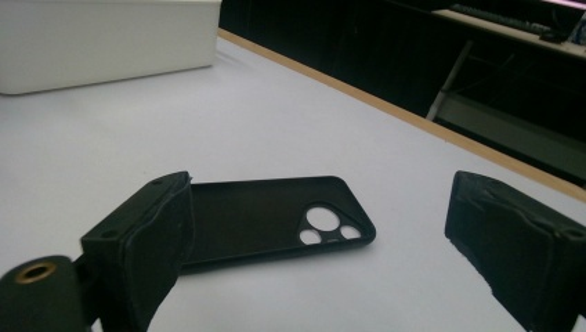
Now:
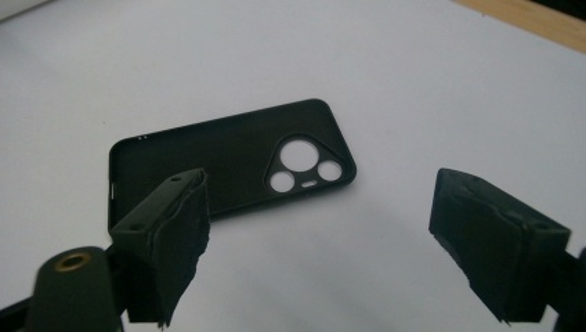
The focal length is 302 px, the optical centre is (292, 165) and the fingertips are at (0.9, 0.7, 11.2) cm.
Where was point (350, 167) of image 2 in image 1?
[369, 229]
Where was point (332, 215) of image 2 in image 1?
[357, 269]
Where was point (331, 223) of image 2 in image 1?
[357, 276]
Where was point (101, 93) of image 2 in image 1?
[144, 150]
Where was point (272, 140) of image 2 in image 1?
[299, 203]
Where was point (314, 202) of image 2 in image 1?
[339, 257]
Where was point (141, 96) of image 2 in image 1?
[180, 157]
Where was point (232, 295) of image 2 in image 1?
out of view
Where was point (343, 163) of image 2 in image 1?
[361, 228]
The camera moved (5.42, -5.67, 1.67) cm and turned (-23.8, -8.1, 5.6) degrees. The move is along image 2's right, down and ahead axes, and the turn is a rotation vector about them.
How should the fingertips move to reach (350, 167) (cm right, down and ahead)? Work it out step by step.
Match in image 1: (369, 229)
Lens distortion: small
Corrected for the turn = (369, 229) rotated by (23.8, 8.1, -5.6) degrees = (417, 91)
Parallax in y = 91 − 167 = -76 px
Pixels from centre = 91 − 165 = -74 px
Depth = (focal length × move down − pixels from centre × move ahead) ÷ parallax = (302 × (-5.67) − (-74) × 1.67) ÷ (-76) = (-1712.34 − (-123.58)) ÷ (-76) = -1588.76 ÷ (-76) = 20.9 cm
Right of the camera = (x − centre x) × depth ÷ focal length = (350 − 292) × 20.9 ÷ 302 = 4.0 cm
Down from the camera = (y − centre y) × depth ÷ focal length = (167 − 165) × 20.9 ÷ 302 = 0.1 cm
From the fingertips = (right, down, depth) − fingertips = (4.0, 0.1, 20.9) − (0.9, 0.7, 11.2) = (3.1, -0.6, 9.7) cm
Between the fingers? no
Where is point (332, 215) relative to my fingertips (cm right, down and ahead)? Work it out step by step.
Match in image 1: (357, 269)
Lens distortion: small
Corrected for the turn = (357, 269) rotated by (23.8, 8.1, -5.6) degrees = (403, 132)
Parallax in y = 132 − 215 = -83 px
Pixels from centre = 132 − 165 = -33 px
Depth = (focal length × move down − pixels from centre × move ahead) ÷ parallax = (302 × (-5.67) − (-33) × 1.67) ÷ (-83) = (-1712.34 − (-55.11)) ÷ (-83) = -1657.23 ÷ (-83) = 20.0 cm
Right of the camera = (x − centre x) × depth ÷ focal length = (332 − 292) × 20.0 ÷ 302 = 2.6 cm
Down from the camera = (y − centre y) × depth ÷ focal length = (215 − 165) × 20.0 ÷ 302 = 3.3 cm
From the fingertips = (right, down, depth) − fingertips = (2.6, 3.3, 20.0) − (0.9, 0.7, 11.2) = (1.7, 2.6, 8.8) cm
Between the fingers? no
